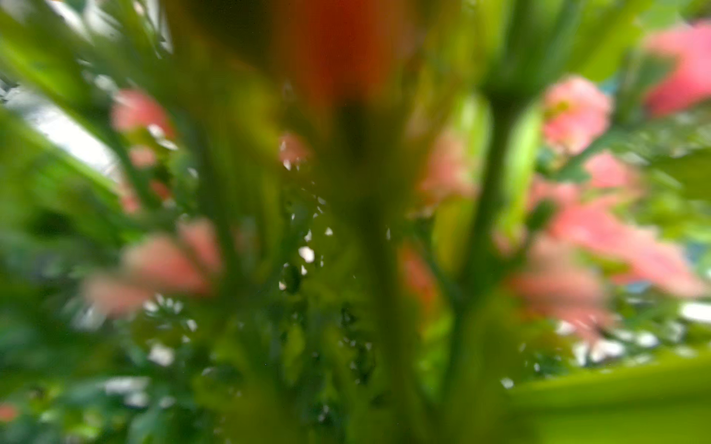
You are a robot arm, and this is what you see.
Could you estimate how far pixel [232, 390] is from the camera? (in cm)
about 9.9 cm
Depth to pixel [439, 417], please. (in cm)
about 7.8 cm
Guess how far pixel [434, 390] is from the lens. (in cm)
about 8.4 cm
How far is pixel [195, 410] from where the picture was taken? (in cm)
about 10.7 cm
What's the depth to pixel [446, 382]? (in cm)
about 8.5 cm
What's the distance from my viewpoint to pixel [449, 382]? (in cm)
about 8.8 cm
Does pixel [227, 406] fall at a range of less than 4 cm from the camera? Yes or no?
no
